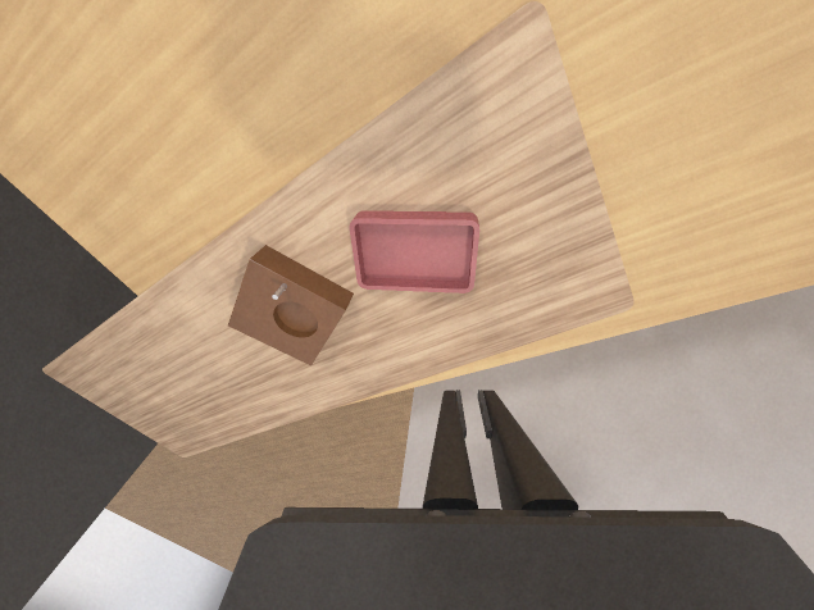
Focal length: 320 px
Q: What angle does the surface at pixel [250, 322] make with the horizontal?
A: 0°
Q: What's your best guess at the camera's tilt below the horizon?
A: 54°
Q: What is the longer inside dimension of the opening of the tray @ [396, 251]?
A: 9.0 cm
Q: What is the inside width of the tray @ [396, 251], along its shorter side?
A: 5.5 cm
